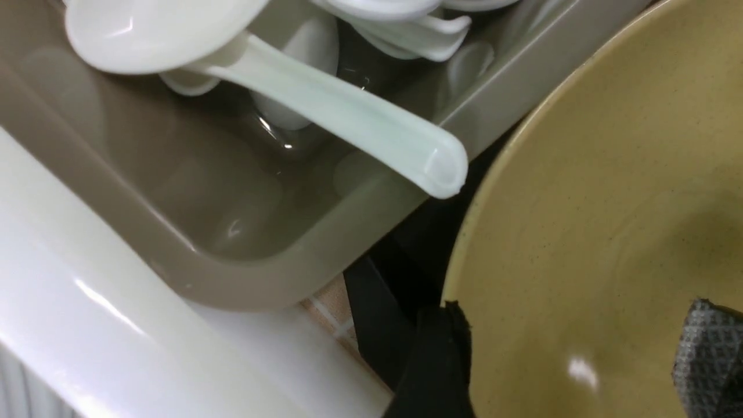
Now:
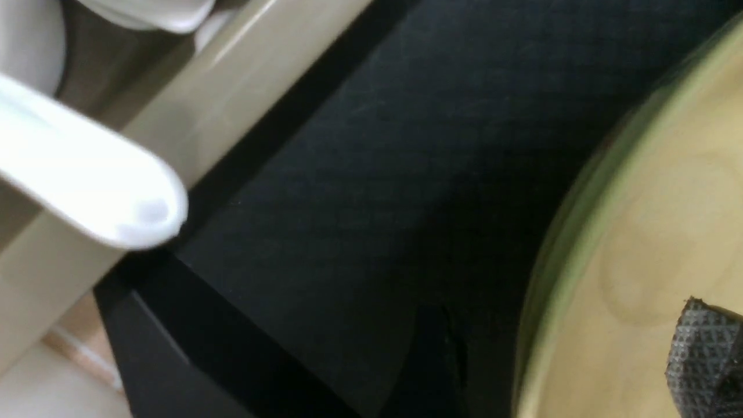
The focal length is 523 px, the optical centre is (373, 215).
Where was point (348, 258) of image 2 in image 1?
hidden
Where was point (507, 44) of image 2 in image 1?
hidden
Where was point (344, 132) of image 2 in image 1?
hidden
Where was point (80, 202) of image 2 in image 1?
[408, 166]
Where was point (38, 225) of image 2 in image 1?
[369, 182]
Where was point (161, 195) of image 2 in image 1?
[456, 165]
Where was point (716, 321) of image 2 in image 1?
on the gripper
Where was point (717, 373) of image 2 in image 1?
on the gripper
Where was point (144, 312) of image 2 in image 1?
[374, 274]
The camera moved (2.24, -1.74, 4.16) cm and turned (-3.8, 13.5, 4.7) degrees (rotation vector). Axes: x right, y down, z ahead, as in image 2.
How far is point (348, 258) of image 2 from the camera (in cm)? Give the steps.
In image 1: hidden, so can't triangulate
Depth by eye ~ 19.4 cm
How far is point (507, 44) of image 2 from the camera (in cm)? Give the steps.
In image 1: hidden, so can't triangulate
Depth by eye ~ 19.2 cm
